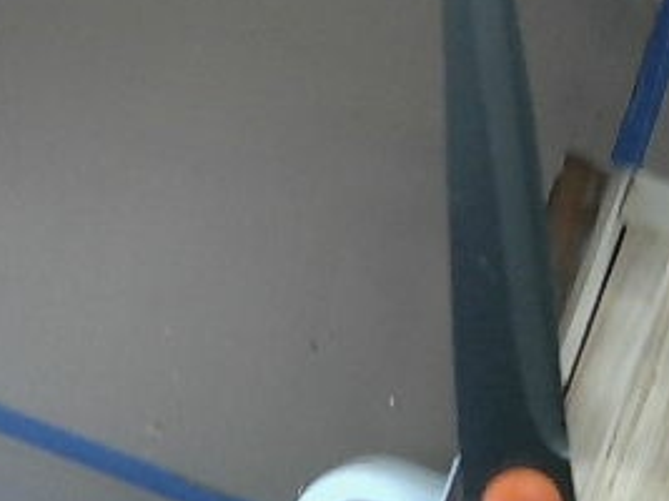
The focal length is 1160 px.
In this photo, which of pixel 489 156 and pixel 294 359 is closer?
pixel 489 156

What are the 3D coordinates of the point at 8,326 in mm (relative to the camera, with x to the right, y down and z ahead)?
(-115, 27, 422)

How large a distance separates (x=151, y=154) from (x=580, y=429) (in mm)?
213

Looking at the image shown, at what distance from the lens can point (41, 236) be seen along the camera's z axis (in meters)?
0.417

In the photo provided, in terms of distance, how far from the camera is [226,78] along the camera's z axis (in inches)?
15.60

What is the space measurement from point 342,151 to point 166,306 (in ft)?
0.269

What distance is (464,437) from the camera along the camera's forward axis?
0.152 metres

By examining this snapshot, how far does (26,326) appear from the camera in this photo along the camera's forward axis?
42.0 centimetres

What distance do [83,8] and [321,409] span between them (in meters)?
0.160

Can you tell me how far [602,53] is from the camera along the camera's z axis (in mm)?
363

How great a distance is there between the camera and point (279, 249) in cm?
39.4

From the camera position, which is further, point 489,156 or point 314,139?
point 314,139

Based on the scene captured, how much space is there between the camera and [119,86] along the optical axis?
406mm

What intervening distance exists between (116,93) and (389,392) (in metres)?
0.138

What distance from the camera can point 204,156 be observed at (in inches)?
15.74

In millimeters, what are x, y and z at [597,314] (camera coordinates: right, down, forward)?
(50, 12, 218)

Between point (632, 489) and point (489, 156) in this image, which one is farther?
point (632, 489)

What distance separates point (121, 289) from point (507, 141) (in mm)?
266

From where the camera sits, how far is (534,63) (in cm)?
37.0

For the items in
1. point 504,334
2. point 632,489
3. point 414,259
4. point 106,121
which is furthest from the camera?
point 106,121

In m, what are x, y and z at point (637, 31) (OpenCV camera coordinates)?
(0.095, -0.069, 0.360)

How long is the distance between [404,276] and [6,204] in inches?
5.70

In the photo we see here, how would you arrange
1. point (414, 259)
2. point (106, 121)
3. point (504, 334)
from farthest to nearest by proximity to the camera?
point (106, 121)
point (414, 259)
point (504, 334)
